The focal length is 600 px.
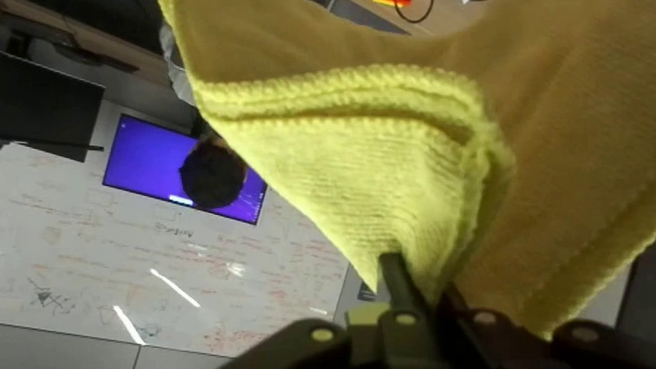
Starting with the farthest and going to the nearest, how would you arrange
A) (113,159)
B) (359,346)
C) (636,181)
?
1. (113,159)
2. (636,181)
3. (359,346)

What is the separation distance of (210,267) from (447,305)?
342.1cm

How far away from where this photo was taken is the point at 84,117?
2.828m

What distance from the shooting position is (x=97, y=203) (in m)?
3.090

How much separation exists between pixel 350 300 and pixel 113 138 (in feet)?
6.209

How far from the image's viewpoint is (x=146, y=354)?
130.21 inches

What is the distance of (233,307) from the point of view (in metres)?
3.572

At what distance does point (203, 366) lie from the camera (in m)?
3.492

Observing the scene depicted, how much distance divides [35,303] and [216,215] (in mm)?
1051

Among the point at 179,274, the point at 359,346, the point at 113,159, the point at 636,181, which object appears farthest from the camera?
the point at 179,274

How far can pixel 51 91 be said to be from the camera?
277.1 centimetres

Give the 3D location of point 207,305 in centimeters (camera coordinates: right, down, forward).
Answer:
(-71.0, 71.8, 348.3)

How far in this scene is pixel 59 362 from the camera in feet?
10.100

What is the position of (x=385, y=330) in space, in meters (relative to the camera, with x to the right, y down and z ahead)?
(0.012, 0.030, 0.123)

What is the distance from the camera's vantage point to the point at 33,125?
2.728 m

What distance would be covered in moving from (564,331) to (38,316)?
3342 mm

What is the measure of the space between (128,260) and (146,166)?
1.848ft

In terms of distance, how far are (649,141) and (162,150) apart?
3.021 m

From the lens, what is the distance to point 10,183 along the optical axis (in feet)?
9.479

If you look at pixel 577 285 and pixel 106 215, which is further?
pixel 106 215

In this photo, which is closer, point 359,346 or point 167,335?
point 359,346

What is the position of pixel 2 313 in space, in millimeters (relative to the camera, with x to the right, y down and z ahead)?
(-1643, 653, 2930)

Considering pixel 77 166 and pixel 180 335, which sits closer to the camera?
pixel 77 166
